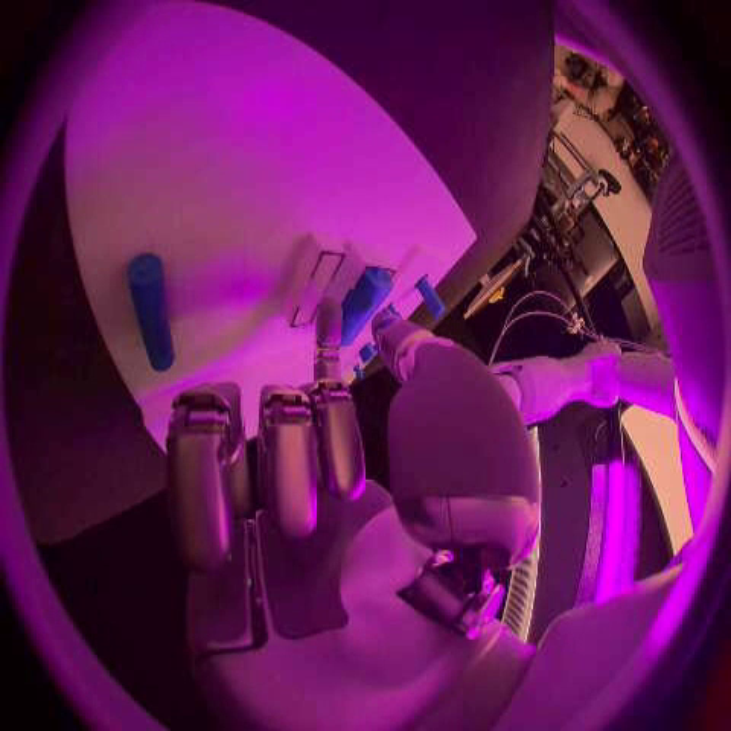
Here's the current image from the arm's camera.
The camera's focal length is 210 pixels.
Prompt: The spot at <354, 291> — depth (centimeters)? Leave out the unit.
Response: 14

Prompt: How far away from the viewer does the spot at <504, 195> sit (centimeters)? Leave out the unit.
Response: 21

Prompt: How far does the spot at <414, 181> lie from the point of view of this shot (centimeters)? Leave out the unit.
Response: 12

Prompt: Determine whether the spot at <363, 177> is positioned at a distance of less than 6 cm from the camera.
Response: No

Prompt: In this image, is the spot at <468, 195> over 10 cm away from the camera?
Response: Yes

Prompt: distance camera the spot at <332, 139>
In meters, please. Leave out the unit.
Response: 0.07

